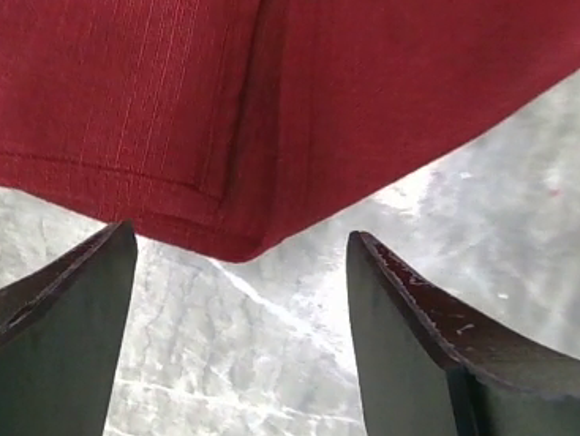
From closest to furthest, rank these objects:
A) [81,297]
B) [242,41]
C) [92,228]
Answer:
[81,297] < [242,41] < [92,228]

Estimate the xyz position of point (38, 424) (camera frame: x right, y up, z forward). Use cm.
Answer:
(-3.7, -3.0, 9.1)

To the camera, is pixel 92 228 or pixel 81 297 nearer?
pixel 81 297

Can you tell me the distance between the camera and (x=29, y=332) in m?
0.085

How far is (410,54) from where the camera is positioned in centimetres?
19.9

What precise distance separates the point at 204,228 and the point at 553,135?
0.401 ft

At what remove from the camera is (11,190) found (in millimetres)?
212

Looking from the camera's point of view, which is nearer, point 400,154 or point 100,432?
point 100,432

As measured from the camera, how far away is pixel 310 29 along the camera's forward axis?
19.6cm

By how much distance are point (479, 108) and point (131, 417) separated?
0.557 ft

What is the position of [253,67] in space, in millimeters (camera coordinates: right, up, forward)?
(-12, 50, 200)

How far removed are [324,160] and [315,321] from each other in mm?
60

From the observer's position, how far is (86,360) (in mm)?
113

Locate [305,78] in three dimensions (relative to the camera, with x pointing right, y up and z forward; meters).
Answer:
(0.005, 0.046, 0.200)

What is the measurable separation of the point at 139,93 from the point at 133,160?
2.2 cm

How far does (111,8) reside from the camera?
0.637 feet

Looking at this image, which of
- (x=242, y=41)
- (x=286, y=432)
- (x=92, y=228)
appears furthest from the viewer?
(x=286, y=432)

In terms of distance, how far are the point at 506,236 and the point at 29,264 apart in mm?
169

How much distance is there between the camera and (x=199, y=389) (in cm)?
23.6

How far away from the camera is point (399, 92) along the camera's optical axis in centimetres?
20.2

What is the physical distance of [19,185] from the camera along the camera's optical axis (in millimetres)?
200

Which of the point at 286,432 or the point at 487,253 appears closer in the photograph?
the point at 487,253

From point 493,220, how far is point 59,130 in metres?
0.151
